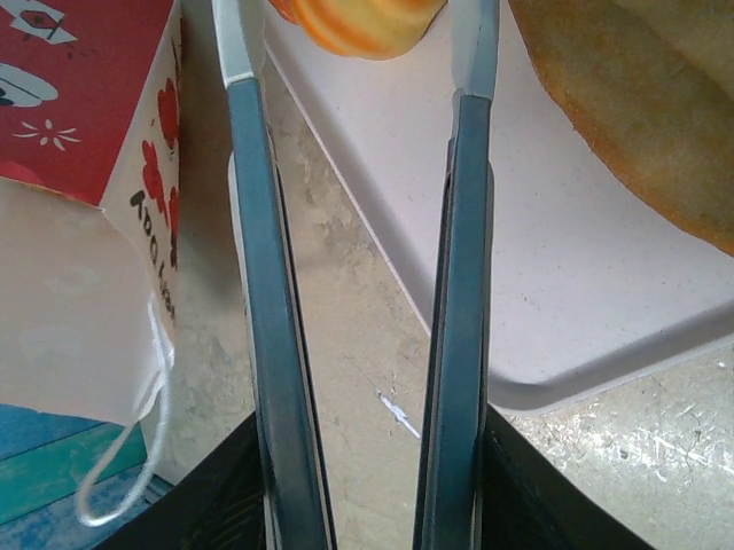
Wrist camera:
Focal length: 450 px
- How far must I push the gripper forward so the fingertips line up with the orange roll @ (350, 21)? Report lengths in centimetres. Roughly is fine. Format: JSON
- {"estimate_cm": 10}
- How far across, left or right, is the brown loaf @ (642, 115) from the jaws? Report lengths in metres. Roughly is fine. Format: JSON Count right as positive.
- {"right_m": 0.07}
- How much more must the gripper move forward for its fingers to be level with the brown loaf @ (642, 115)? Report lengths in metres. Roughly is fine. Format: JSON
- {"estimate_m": 0.05}
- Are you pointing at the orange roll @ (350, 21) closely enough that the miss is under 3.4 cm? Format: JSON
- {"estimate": false}
